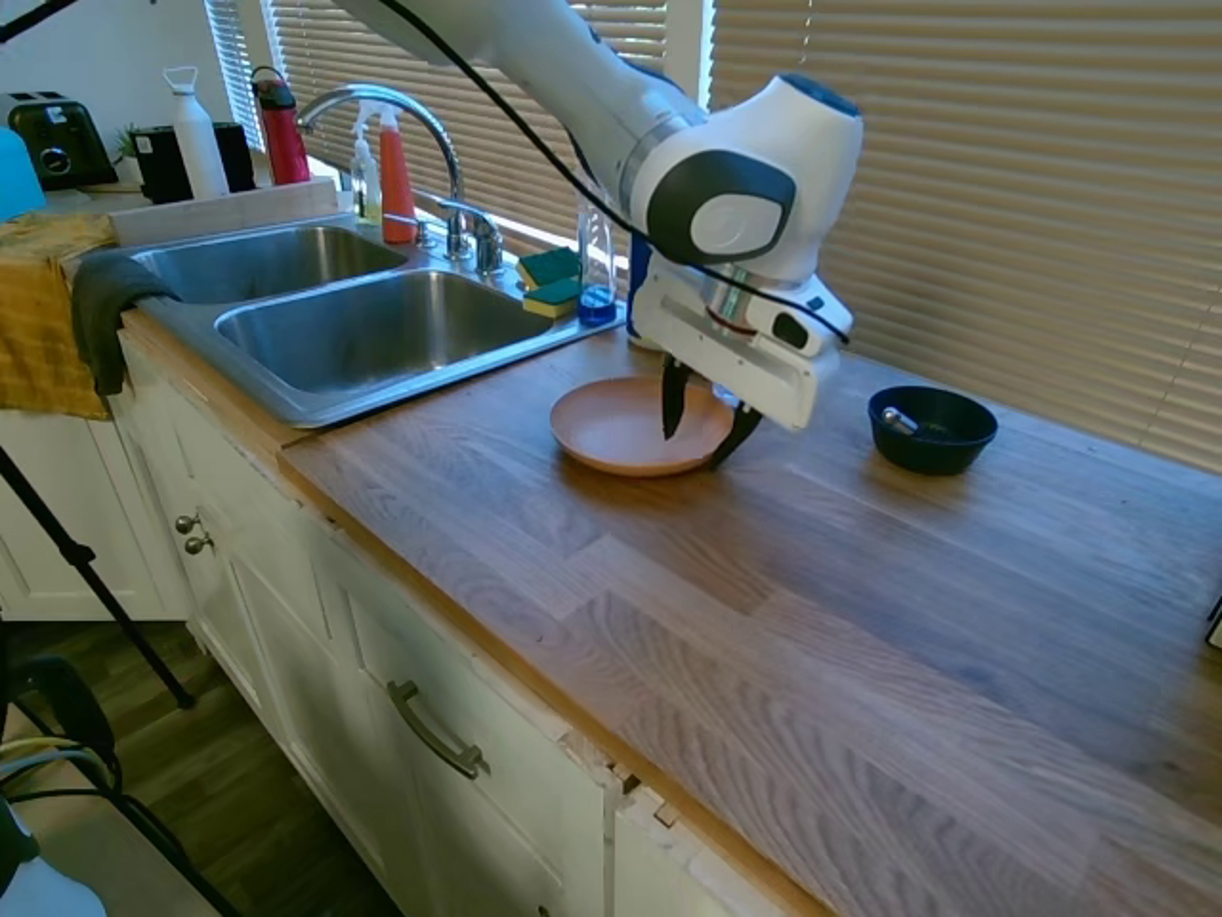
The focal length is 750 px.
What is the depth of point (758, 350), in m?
0.63
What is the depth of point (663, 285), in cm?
66.8
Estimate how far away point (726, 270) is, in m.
0.59
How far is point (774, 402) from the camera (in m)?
0.64
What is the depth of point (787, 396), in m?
0.63
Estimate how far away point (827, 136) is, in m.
0.51
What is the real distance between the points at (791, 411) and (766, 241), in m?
0.16
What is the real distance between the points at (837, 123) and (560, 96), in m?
0.19
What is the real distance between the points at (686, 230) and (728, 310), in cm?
11.7
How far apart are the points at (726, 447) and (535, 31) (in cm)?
38.0
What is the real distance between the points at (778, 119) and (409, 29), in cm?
24.9
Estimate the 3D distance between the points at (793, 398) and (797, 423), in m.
0.02
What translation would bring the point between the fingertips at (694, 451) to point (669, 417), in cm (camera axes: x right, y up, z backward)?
-2.6, 3.4, 1.2
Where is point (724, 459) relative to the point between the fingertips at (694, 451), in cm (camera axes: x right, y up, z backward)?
2.5, -0.8, 3.8
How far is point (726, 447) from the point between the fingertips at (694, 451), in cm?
5.2
